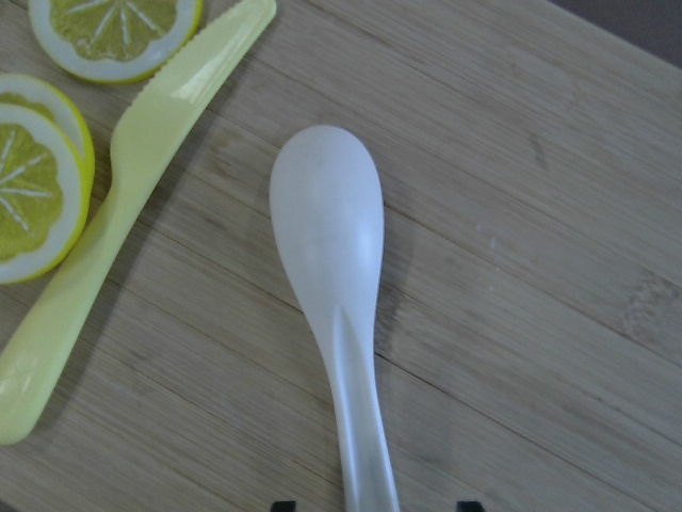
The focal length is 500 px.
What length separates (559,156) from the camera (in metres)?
0.171

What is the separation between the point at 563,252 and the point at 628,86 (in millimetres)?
61

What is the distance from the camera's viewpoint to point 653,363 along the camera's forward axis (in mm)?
167

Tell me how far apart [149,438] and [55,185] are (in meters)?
0.092

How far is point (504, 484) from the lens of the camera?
16.9 centimetres

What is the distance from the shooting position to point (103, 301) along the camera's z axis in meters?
0.177

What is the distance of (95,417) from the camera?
0.579 ft

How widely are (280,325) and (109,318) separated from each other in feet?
0.202

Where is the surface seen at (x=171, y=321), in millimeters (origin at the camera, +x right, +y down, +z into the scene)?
(-60, 22, 176)

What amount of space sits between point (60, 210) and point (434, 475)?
0.501ft

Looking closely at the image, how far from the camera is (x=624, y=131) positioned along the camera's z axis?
17.0 cm

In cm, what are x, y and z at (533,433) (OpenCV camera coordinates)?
(6.5, 5.9, 16.9)

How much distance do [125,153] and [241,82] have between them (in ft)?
0.154

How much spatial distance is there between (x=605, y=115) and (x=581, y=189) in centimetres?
2.7

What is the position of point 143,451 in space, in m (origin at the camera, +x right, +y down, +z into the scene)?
(-0.070, 0.068, 0.175)

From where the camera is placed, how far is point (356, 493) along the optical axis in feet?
0.518

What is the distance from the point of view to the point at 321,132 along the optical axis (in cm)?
16.7

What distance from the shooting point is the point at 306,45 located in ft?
0.575
